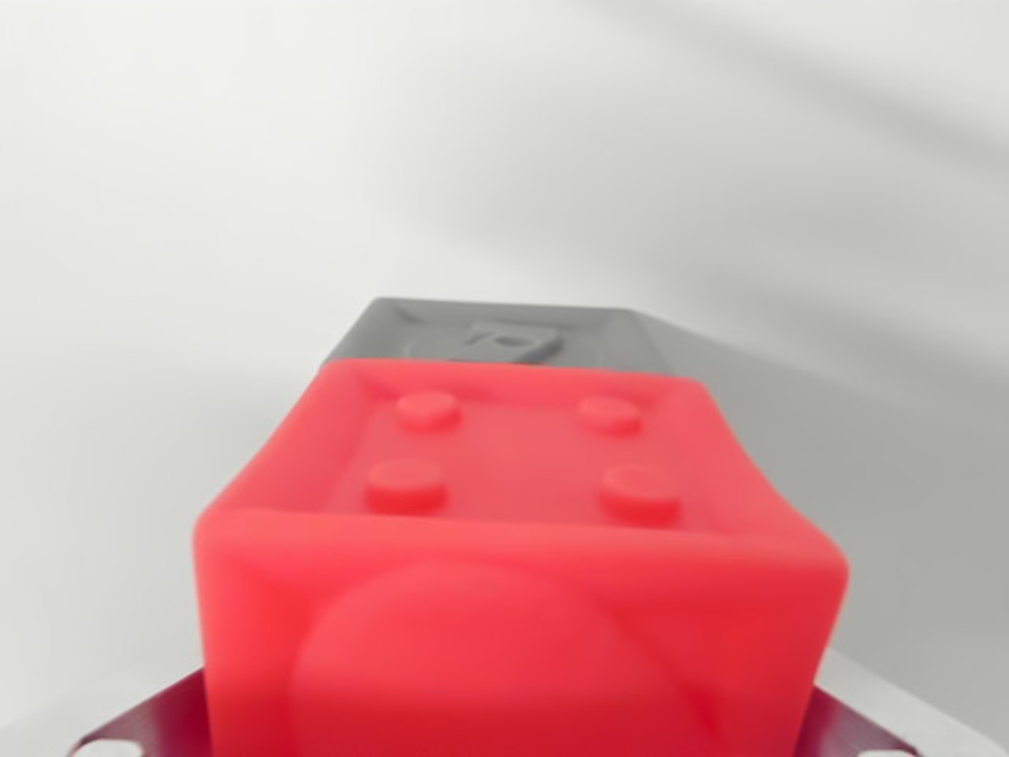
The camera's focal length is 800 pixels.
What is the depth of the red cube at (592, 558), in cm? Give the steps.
Physical span ~ 5.4 cm
Edge pixels: (197, 558), (842, 558)
Span in the image = 842 - 197 = 645 px
Depth = focal length * physical span / span in the image = 800 * 5.4 / 645 = 6.7 cm
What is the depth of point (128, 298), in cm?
16.4
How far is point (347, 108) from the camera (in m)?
0.154
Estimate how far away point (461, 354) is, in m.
0.130
